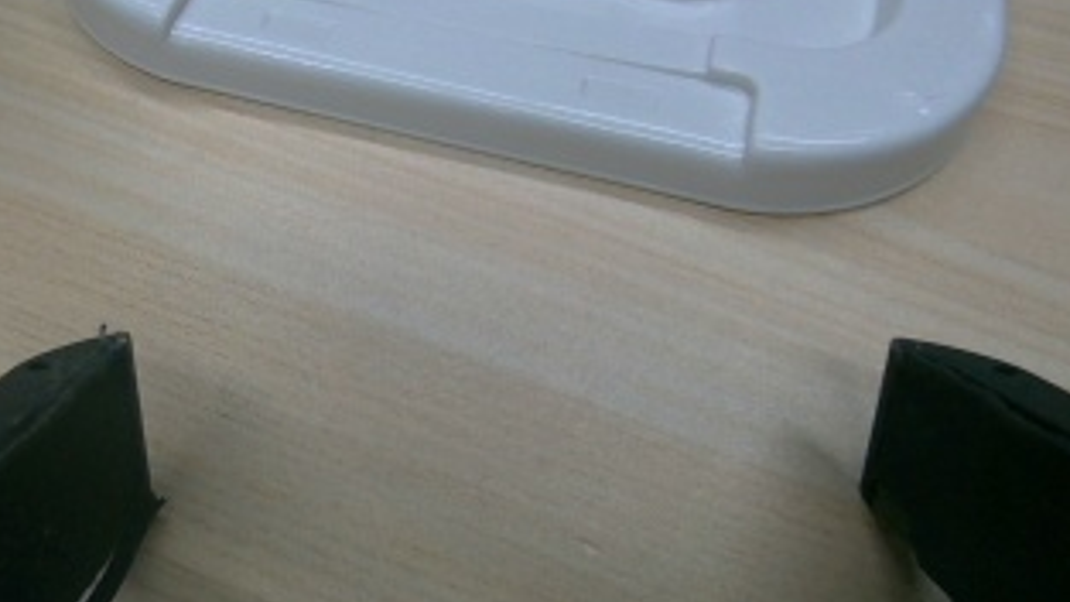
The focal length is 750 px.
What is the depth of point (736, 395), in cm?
10.2
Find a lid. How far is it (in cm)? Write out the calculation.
Location: (535, 5)
Opposite edges: (124, 58), (999, 58)
Apparent size = 999 - 124 = 875 px
Real size ≈ 14.2 cm
Depth = focal length · real size / apparent size = 750 · 14.2 / 875 = 12.2 cm
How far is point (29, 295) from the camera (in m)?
0.11
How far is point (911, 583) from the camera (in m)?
0.09
